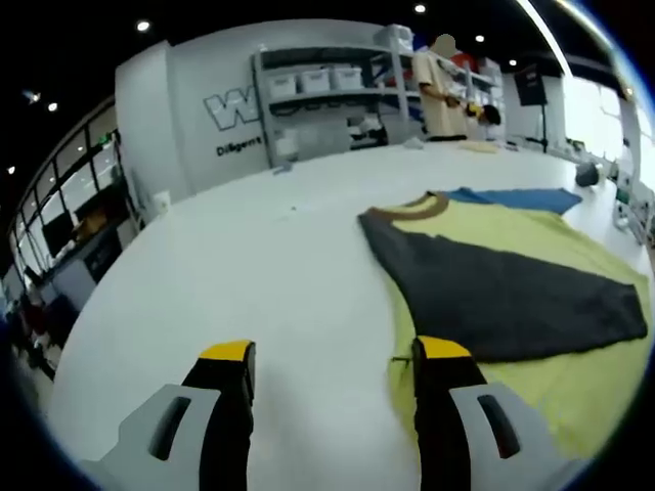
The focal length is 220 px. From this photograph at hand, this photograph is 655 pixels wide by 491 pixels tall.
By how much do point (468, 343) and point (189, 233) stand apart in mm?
479

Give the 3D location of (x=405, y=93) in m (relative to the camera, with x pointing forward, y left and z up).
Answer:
(1.943, -0.837, 1.738)

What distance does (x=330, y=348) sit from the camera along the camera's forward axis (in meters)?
0.137

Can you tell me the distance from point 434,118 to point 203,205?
55.39 inches

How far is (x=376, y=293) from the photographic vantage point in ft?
0.575

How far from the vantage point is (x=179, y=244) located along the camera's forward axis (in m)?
0.345

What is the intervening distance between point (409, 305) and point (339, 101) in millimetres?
2894

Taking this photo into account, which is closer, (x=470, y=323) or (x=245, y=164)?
(x=470, y=323)

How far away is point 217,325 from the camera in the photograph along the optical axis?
6.52 inches

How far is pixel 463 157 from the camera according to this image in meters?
0.662

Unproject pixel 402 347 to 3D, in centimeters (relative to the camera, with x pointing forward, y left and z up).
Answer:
(12.1, -4.4, -6.3)

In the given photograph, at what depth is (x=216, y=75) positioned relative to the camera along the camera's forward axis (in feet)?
5.393

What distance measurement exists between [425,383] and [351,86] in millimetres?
2390

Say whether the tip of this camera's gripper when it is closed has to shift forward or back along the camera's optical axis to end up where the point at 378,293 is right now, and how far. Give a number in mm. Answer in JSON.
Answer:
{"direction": "forward", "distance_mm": 51}

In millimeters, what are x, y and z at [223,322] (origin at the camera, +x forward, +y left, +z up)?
(168, 97, -68)

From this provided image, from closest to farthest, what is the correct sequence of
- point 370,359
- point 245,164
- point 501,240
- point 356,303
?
point 370,359 < point 356,303 < point 501,240 < point 245,164

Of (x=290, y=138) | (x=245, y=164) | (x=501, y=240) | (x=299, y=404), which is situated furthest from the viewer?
(x=245, y=164)

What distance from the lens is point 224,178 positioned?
2246 millimetres

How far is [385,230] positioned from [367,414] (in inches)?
7.60

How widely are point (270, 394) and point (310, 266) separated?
13.5 centimetres

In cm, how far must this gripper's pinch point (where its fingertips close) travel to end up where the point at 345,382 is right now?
3.5

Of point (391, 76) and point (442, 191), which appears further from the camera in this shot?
point (391, 76)

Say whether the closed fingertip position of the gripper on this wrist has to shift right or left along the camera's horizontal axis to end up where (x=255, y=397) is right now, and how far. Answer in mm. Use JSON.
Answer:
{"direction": "left", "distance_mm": 46}

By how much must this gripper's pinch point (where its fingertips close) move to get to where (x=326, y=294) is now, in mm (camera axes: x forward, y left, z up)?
(60, 2, 9)

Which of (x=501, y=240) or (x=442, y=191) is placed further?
(x=442, y=191)

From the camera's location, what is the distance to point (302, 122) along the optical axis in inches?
90.90

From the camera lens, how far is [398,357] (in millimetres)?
113
